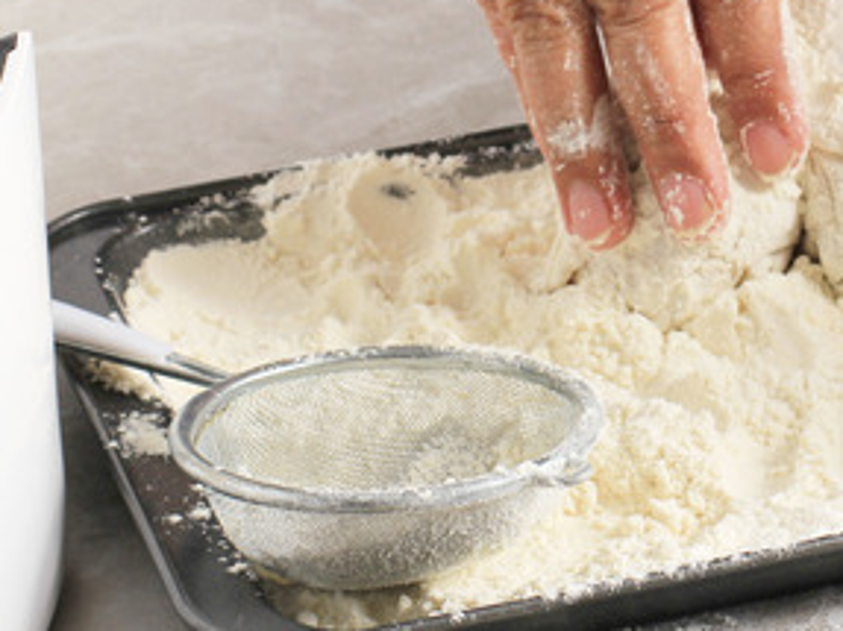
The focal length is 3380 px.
I need to know which of the metal sieve rim near 412,494 and the spot at pixel 183,309 is farther from the camera.
Answer:
The spot at pixel 183,309
what's the real distance the fine mesh sieve near 371,450 to the metal sieve rim near 412,494
Answer:
4.5 cm
Tell me: the spot at pixel 295,115 or the spot at pixel 280,324, which is nearer the camera?
Answer:
The spot at pixel 280,324
